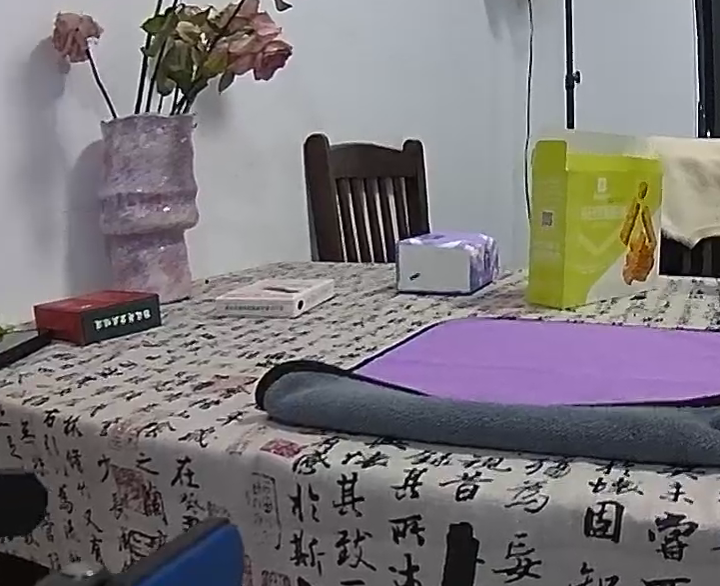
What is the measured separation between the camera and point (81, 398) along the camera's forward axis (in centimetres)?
53.3

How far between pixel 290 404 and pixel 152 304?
39.3cm

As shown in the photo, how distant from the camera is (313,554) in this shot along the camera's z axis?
38.6 cm

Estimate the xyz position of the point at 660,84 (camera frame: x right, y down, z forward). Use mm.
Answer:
(930, -680, 2160)

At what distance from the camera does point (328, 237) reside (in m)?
1.435

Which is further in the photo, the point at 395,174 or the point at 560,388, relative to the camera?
the point at 395,174

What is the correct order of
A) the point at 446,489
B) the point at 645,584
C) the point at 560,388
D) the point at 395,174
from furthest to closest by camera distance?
1. the point at 395,174
2. the point at 560,388
3. the point at 446,489
4. the point at 645,584

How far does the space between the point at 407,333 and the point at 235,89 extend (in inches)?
27.76

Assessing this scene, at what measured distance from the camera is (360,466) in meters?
0.375

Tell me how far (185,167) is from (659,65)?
177.1 centimetres

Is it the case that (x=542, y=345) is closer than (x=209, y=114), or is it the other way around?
(x=542, y=345)

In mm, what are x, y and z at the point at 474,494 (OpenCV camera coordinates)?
(53, 95, 339)

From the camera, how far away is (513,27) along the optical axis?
7.557 ft

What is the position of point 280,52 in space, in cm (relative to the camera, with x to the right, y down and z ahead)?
(-10.3, -28.9, 86.5)

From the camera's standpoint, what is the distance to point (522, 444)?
1.252 ft

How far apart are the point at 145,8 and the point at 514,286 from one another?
679 millimetres

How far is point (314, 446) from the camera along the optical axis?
0.411 metres

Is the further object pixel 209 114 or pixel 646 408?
pixel 209 114

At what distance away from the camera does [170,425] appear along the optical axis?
457 mm

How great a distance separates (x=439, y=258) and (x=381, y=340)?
25.9 centimetres

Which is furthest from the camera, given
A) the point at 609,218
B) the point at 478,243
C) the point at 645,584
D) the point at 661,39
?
the point at 661,39

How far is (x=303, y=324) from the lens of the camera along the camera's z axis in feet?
2.504

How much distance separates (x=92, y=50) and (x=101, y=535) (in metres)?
0.708
